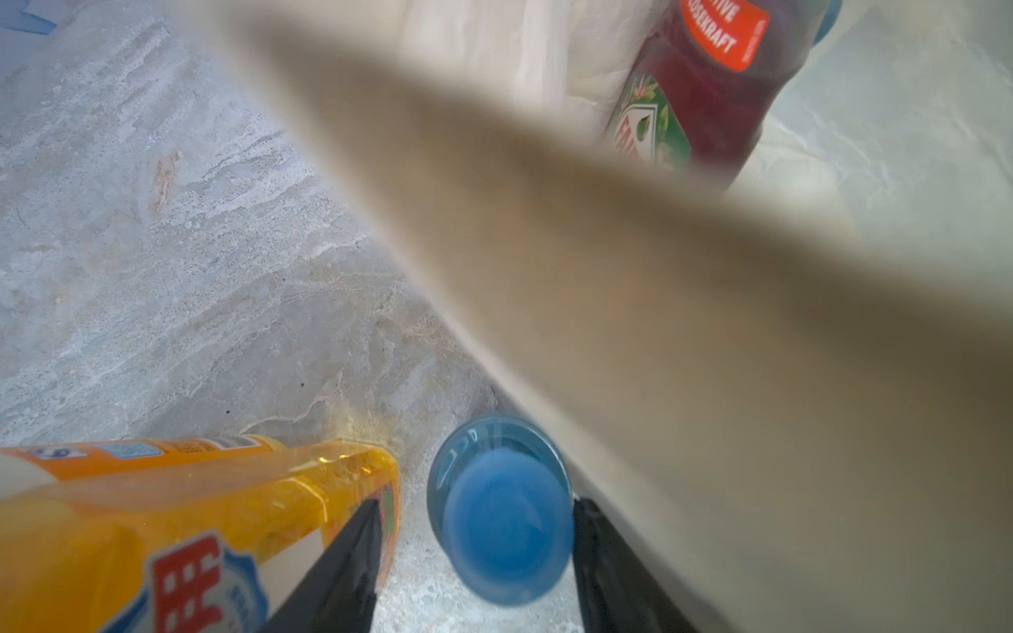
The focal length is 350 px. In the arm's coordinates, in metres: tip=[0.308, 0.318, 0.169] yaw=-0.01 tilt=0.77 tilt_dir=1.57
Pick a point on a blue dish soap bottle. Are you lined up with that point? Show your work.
Blue dish soap bottle: at (504, 510)
Where the gripper would land, going straight down: (486, 518)
Gap right in the image ≈ 0.004 m
Gap up in the image ≈ 0.004 m
Image right, in the arm's axes = (cos(yaw), sin(yaw)) = (cos(-0.01), sin(-0.01)) = (1.000, -0.010)
Image up, in the arm's axes = (-sin(yaw), cos(yaw)) = (0.010, 1.000)
Move = gap right × image right + gap up × image up = 0.004 × (1.000, -0.010) + 0.004 × (0.010, 1.000) = (0.004, 0.004) m
New position = tip + move = (0.308, 0.318) + (0.004, 0.004) = (0.312, 0.322) m
Distance to move = √(0.004² + 0.004²) = 0.006 m
Lined up (within 0.02 m)? 0.006 < 0.02, so yes
